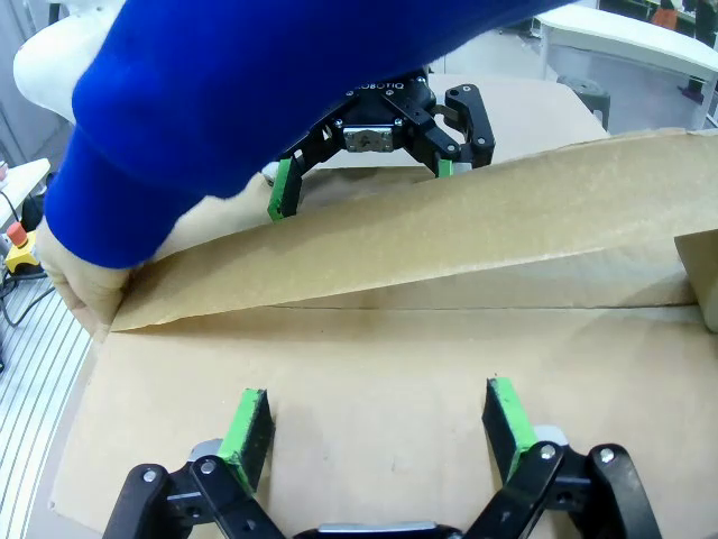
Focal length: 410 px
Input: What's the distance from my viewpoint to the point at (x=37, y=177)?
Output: 66.3 centimetres
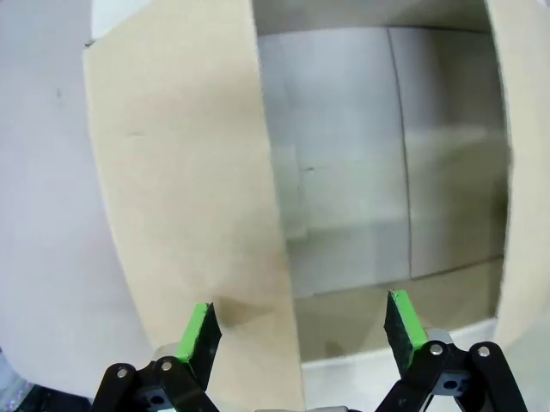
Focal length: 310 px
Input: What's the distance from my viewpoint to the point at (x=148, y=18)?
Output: 13.3 centimetres
